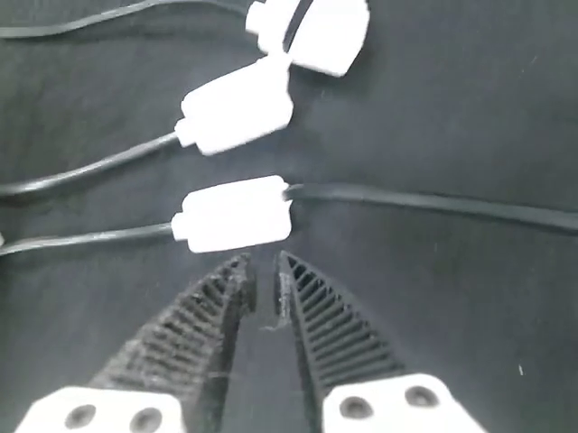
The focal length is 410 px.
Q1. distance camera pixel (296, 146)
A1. 8.4 inches.

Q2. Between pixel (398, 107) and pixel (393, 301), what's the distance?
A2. 4.0 inches.

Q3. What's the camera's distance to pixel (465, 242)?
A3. 8.4 inches.

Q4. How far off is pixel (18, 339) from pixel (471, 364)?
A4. 8.9 inches.

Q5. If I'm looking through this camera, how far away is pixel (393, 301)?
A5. 8.3 inches.

